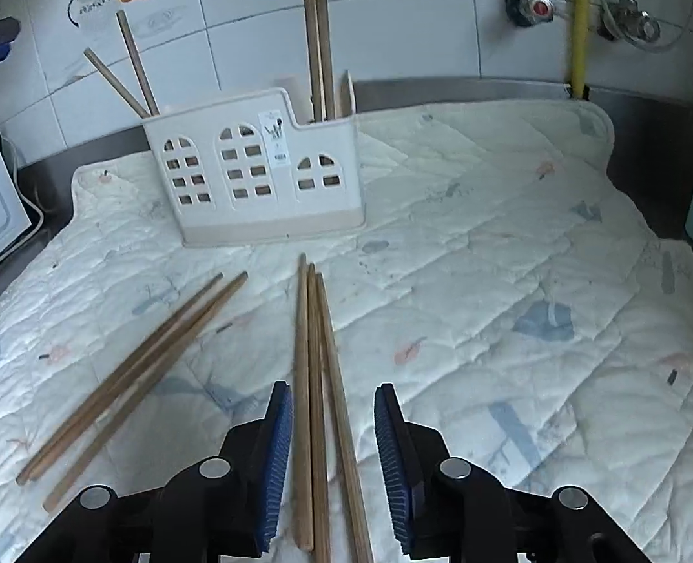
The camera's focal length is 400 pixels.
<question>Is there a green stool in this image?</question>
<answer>No</answer>
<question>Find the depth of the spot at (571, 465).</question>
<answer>Around 160 millimeters</answer>
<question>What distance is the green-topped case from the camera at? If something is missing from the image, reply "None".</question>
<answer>None</answer>
